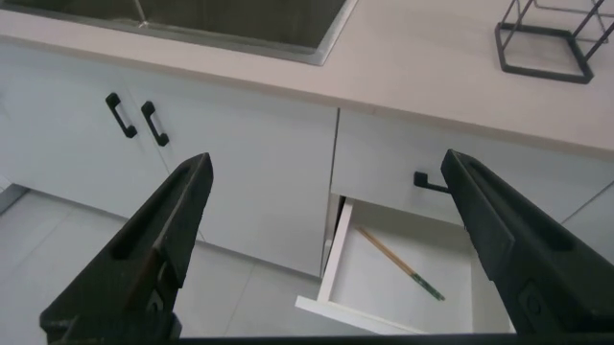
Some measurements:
Comparing how far the surface at (308,160) and the surface at (153,175) are from the camera, the nearer is the surface at (308,160).
Between the surface at (275,240) and the surface at (76,221), the one that lies farther from the camera is the surface at (76,221).
As far as I can tell, the surface at (313,87) is 15.9 inches from the camera.
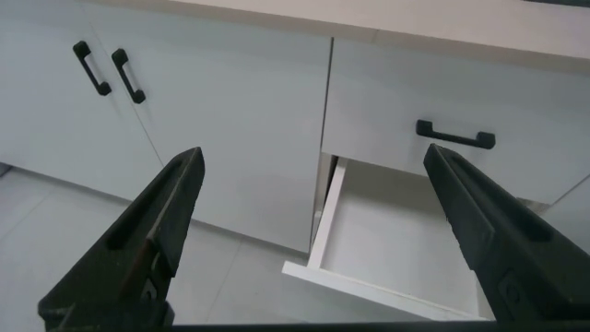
Between the surface at (250,154) and the surface at (564,23), the one that lies farther from the camera is the surface at (250,154).
As far as I can tell, the surface at (71,242) is 36.8 inches from the camera.
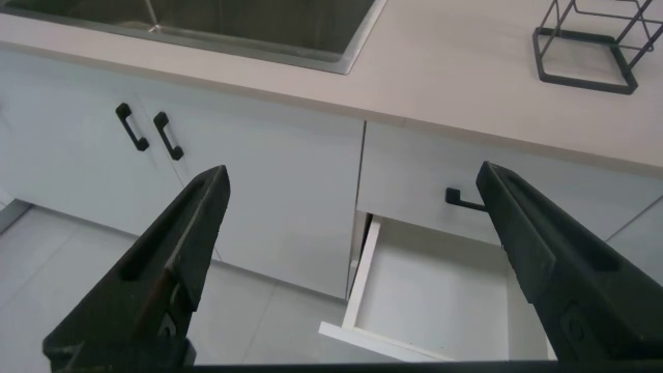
Between the surface at (240,81) and the surface at (47,31), the one that lies farther from the camera is the surface at (47,31).
As far as I can tell, the surface at (567,193) is 16.7 inches from the camera.
